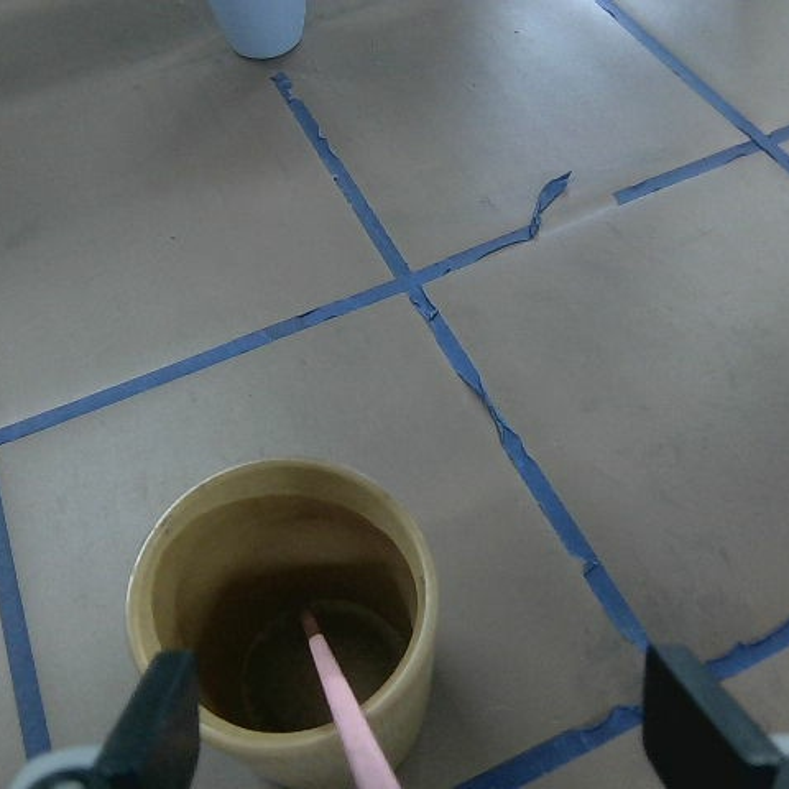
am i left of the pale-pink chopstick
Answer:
no
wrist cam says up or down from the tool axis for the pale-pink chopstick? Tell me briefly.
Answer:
Down, toward the pale-pink chopstick.
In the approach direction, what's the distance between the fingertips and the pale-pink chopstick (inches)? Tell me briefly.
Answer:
Looks like 0.3 in.
